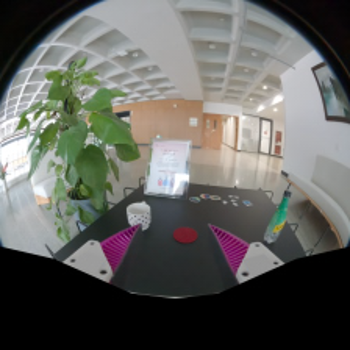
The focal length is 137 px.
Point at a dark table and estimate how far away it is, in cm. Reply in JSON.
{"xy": [172, 266], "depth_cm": 32.3}
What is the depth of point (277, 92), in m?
3.430
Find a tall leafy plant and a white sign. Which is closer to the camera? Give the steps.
Tall leafy plant: at (79, 141), depth ≈ 39.9 cm
White sign: at (169, 164), depth ≈ 76.6 cm
Compare the depths: 39.9 < 76.6
Answer: tall leafy plant
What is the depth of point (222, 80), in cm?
436.6
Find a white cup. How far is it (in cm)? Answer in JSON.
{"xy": [139, 214], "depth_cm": 44.2}
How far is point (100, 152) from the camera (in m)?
0.600
